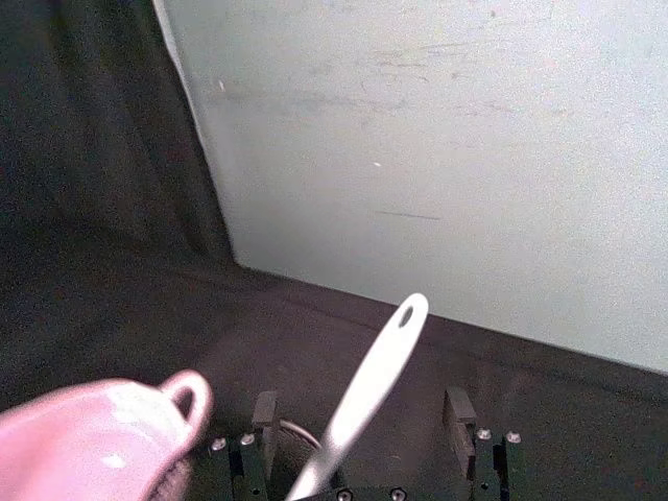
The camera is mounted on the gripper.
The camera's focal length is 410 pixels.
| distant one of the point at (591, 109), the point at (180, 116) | the point at (180, 116) |
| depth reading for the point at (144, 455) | 29 cm |
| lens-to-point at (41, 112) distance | 68 cm |
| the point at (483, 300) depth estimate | 76 cm |
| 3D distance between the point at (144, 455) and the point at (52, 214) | 63 cm |
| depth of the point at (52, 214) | 75 cm |
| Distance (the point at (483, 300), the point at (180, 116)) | 69 cm |
